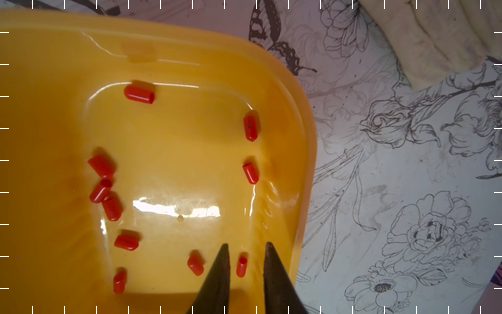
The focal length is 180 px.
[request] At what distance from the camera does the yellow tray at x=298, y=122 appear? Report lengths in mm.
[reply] 85
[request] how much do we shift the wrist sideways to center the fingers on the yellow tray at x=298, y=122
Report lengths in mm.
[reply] right by 24
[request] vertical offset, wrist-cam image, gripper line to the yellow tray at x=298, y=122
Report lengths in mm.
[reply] up by 63
